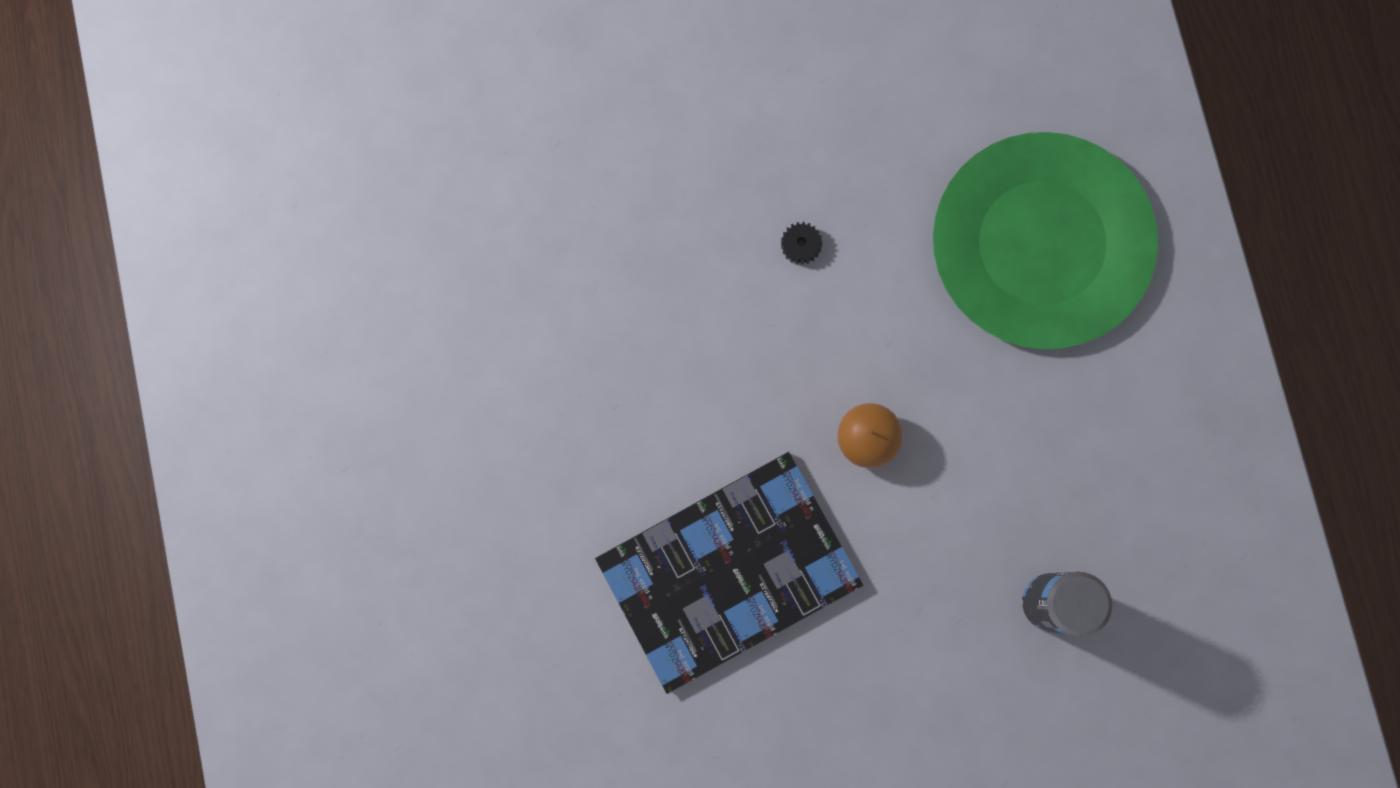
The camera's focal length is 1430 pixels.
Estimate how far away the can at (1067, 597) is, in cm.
115.3
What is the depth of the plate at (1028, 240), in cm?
132.1
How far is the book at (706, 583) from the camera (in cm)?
131.4
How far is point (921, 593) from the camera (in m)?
1.315
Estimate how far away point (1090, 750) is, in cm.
128.8
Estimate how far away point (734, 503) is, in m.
1.321
